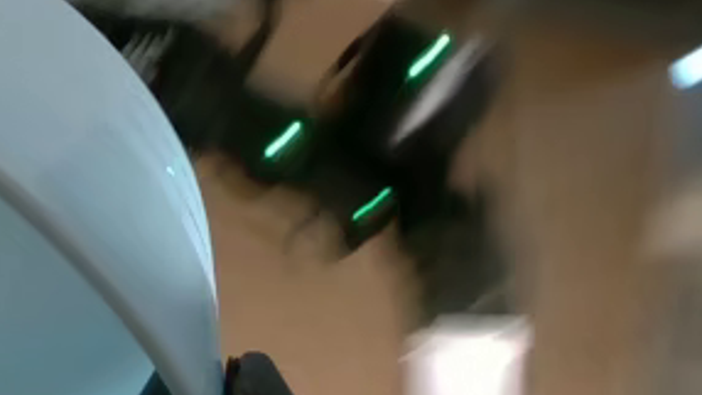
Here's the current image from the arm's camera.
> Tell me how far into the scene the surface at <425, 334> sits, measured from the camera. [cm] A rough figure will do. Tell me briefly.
Estimated at 47 cm.
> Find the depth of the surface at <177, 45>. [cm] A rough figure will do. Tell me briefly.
38 cm.
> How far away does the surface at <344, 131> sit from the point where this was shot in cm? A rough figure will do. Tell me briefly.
Looks like 42 cm.
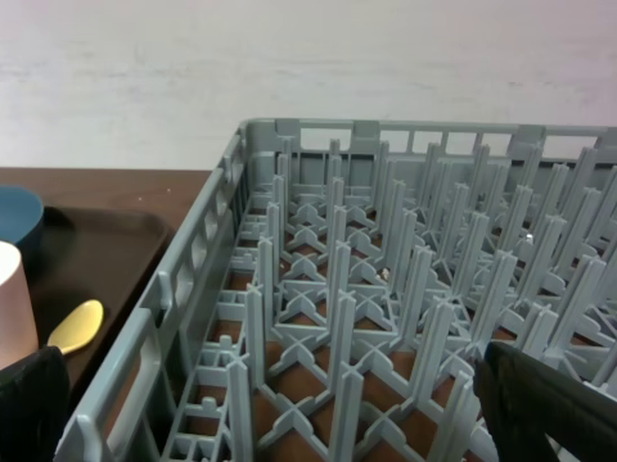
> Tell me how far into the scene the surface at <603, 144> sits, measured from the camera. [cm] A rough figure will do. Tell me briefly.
Estimated at 51 cm.
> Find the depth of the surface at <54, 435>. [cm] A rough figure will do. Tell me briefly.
8 cm.
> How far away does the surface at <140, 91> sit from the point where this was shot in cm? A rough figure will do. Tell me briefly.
Looks like 55 cm.
